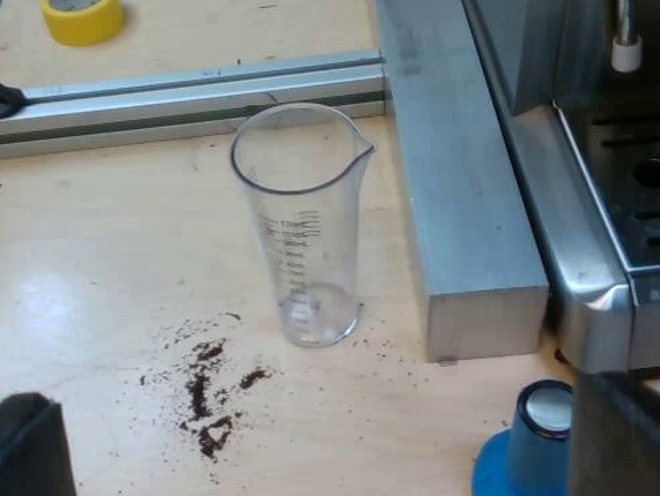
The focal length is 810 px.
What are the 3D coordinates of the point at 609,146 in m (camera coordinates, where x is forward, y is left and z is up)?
(0.396, -0.132, 0.048)

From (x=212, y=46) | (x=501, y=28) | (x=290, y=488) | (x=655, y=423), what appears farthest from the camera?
(x=212, y=46)

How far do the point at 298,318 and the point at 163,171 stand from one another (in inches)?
6.37

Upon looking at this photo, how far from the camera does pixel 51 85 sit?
1.846 ft

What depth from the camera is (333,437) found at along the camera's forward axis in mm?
367

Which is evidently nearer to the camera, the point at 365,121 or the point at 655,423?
the point at 655,423

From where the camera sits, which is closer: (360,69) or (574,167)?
(574,167)

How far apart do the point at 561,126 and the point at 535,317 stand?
0.103m

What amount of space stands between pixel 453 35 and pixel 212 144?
158mm

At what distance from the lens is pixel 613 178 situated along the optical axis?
0.381m

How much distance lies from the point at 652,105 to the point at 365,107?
16.7cm

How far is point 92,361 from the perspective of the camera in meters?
0.404

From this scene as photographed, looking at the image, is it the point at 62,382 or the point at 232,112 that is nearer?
the point at 62,382

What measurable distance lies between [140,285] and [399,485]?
17.7cm

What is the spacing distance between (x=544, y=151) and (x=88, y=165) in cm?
27.3

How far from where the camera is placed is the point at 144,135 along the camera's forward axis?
510mm

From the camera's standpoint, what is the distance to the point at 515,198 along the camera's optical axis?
385mm

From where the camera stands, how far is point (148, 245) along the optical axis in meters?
0.455

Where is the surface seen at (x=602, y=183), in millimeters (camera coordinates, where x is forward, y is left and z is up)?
(380, -124, 29)

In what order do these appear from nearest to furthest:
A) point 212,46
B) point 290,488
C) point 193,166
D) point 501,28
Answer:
point 290,488 → point 501,28 → point 193,166 → point 212,46

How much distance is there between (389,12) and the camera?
497 mm

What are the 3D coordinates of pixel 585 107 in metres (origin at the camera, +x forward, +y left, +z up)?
(0.415, -0.127, 0.070)

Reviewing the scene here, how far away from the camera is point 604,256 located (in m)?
0.353
